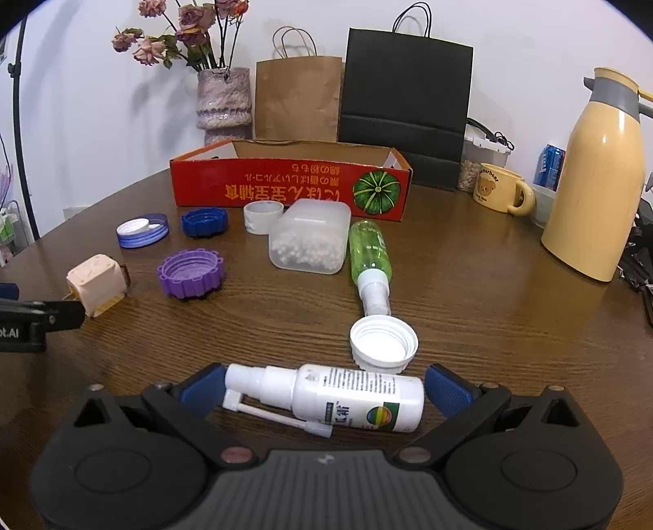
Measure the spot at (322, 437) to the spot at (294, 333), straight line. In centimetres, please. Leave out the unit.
8.1

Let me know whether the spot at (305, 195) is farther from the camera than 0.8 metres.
No.

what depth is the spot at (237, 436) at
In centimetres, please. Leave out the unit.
13.8

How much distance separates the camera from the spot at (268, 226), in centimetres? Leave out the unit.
32.7

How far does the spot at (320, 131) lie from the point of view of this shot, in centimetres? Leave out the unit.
61.2

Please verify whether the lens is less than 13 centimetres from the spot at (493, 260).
No.

